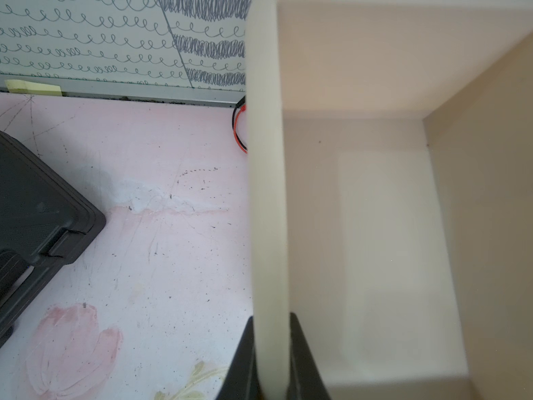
fingertip advance needed to reach the black case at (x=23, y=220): 15 centimeters
the black case sideways distance from gripper: 27 centimeters left
